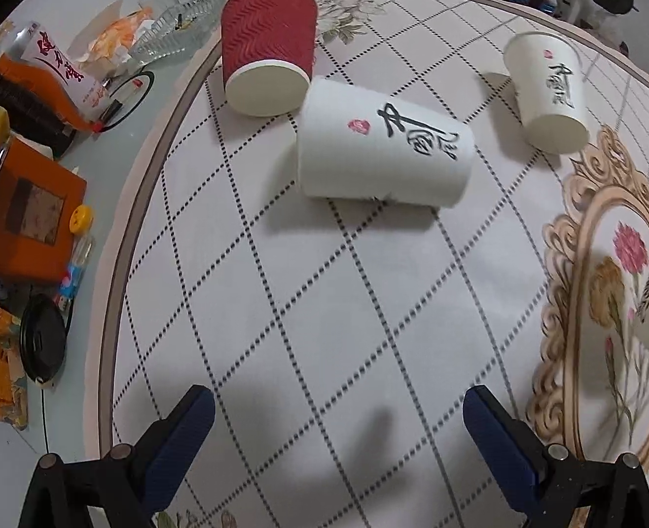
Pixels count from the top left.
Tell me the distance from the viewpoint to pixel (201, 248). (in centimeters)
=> 19.3
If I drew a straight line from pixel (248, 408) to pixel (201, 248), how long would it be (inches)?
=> 4.2
